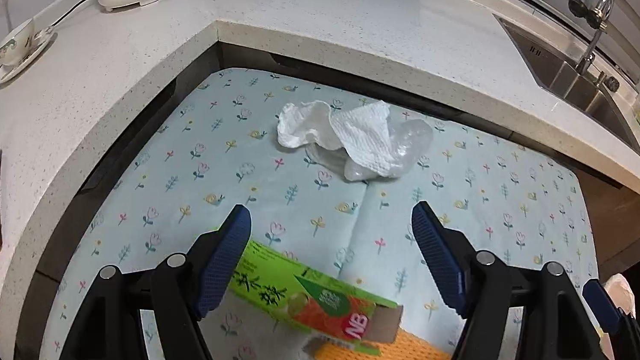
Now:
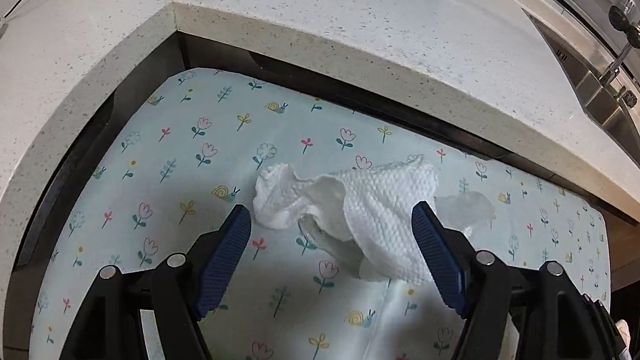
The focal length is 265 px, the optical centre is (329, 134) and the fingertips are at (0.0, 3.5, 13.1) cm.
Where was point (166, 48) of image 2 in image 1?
[209, 53]
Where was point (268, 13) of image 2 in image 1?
[283, 27]
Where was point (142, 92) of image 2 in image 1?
[191, 84]
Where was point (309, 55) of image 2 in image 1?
[310, 52]
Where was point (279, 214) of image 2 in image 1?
[293, 137]
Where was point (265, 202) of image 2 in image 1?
[285, 127]
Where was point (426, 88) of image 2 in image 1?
[386, 67]
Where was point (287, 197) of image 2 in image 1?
[298, 123]
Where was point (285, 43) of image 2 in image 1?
[294, 45]
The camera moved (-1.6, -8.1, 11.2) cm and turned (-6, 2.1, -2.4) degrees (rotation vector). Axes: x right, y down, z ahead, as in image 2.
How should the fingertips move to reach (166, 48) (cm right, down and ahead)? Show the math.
In image 1: (209, 53)
Lens distortion: large, but it mostly cancels out here
Without the rotation = (209, 53) rotated by (6, -2.1, 2.4) degrees = (196, 14)
Disparity in y = 14 - 48 = -34 px
Pixels from centre = 14 - 134 = -120 px
Depth = (focal length · move down - pixels from centre · move ahead) / disparity = (265 · (-8.1) - (-120) · 11.2) / (-34) = (-2146.5 - (-1344)) / (-34) = -802.5 / (-34) = 23.6 cm
Right of the camera ≈ -17.7 cm
Down from the camera ≈ -9.2 cm
From the fingertips = (right, down, depth) - fingertips = (-17.7, -9.2, 23.6) - (0.0, 3.5, 13.1) = (-17.7, -12.7, 10.5) cm
Is that point where the fingertips would close? no
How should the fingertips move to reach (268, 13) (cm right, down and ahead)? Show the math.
In image 1: (283, 27)
Lens distortion: too large to triangulate
Estimated depth ≈ 21.7 cm
Right of the camera ≈ -5.5 cm
Down from the camera ≈ -10.9 cm
From the fingertips = (right, down, depth) - fingertips = (-5.5, -10.9, 21.7) - (0.0, 3.5, 13.1) = (-5.5, -14.4, 8.6) cm
Is that point where the fingertips would close? no
